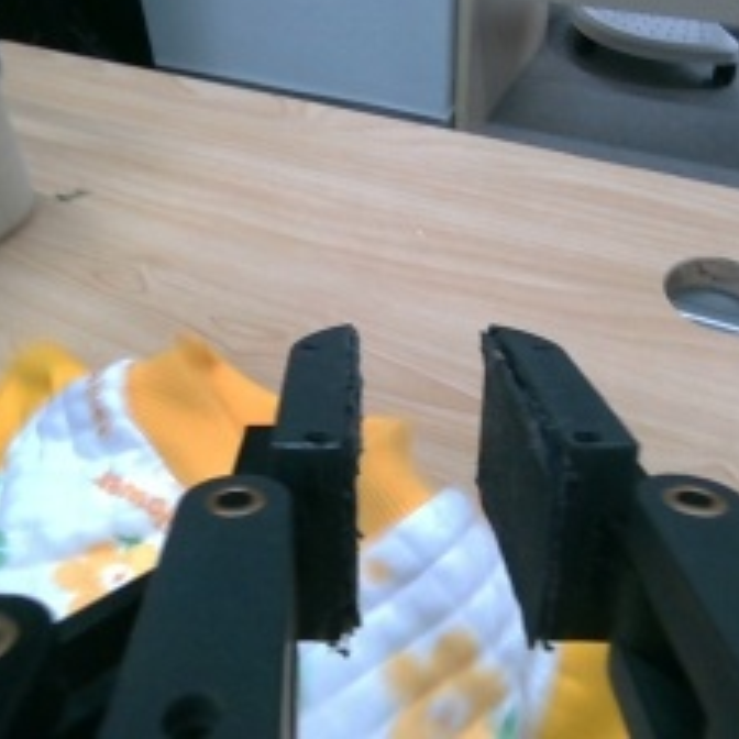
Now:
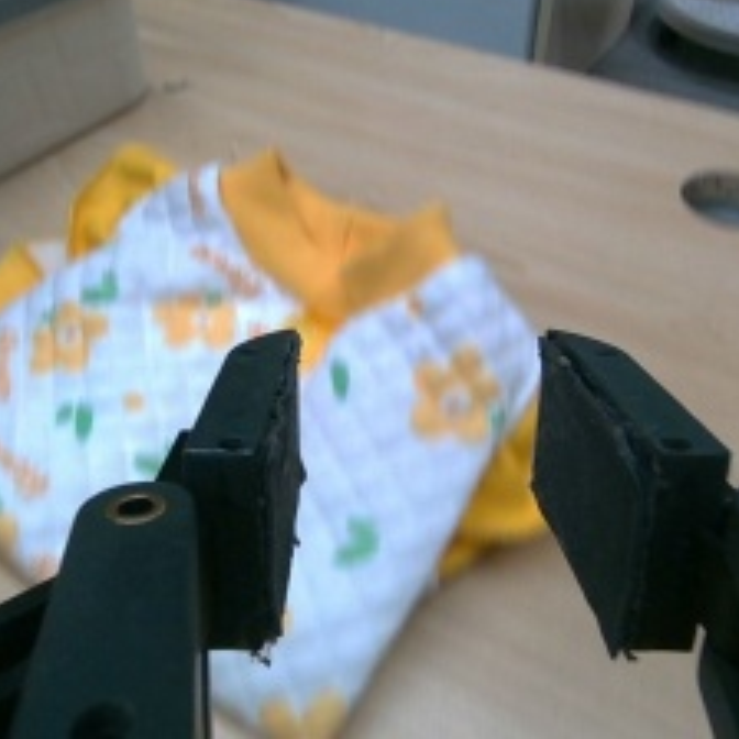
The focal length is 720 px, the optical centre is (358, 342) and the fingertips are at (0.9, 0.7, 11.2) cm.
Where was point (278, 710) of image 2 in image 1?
out of view
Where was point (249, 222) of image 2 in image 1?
[166, 430]
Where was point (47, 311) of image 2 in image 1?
out of view
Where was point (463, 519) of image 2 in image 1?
out of view
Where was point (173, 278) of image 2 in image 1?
[78, 521]
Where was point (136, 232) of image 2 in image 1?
[33, 457]
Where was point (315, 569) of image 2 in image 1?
out of view
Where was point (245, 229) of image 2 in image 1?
[162, 439]
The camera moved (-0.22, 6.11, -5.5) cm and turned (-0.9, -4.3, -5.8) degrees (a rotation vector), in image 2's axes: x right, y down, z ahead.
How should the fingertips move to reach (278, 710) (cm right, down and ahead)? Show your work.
Match in image 1: out of view, so can't triangulate
Depth by eye: about 17.9 cm
Right of the camera = (x - centre x) * depth / focal length = (278 - 358) * 17.9 / 720 = -2.0 cm
Down from the camera = (y - centre y) * depth / focal length = (710 - 342) * 17.9 / 720 = 9.1 cm
From the fingertips = (right, down, depth) - fingertips = (-2.0, 9.1, 17.9) - (0.9, 0.7, 11.2) = (-2.9, 8.4, 6.7) cm
Between the fingers? no
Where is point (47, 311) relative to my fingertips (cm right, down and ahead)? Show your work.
Match in image 1: out of view, so can't triangulate
Depth by eye: about 26.0 cm
Right of the camera = (x - centre x) * depth / focal length = (47 - 358) * 26.0 / 720 = -11.2 cm
Down from the camera = (y - centre y) * depth / focal length = (311 - 342) * 26.0 / 720 = -1.1 cm
From the fingertips = (right, down, depth) - fingertips = (-11.2, -1.1, 26.0) - (0.9, 0.7, 11.2) = (-12.1, -1.8, 14.8) cm
Between the fingers? no
